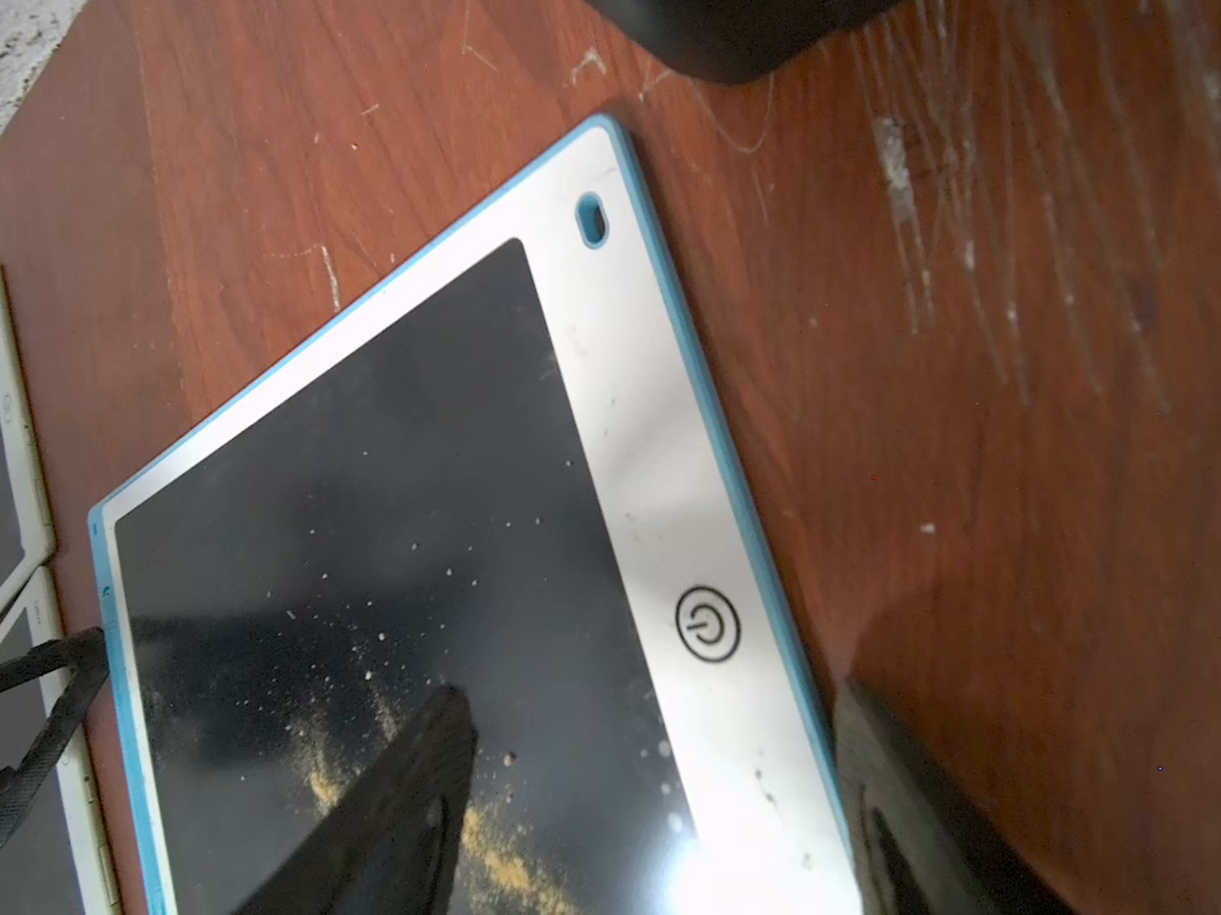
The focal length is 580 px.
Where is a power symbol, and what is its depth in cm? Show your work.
Position in the image: (708, 622)
Edge pixels: (679, 636), (736, 612)
Size in the image = √((736 − 679)² + (636 − 612)²) = 62 px
True size ≈ 1.2 cm
Distance = focal length × true size ÷ size in the image = 580 × 1.2 ÷ 62 = 11.2 cm
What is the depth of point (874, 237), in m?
0.090
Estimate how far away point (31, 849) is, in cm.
28.6
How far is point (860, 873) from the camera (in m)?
0.087
